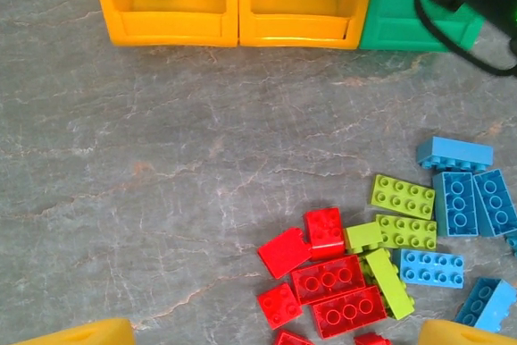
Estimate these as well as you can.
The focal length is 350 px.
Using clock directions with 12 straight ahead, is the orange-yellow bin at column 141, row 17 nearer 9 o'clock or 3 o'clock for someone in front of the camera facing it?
3 o'clock

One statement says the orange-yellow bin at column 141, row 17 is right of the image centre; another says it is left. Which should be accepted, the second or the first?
the second

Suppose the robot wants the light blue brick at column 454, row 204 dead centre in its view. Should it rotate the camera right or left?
right

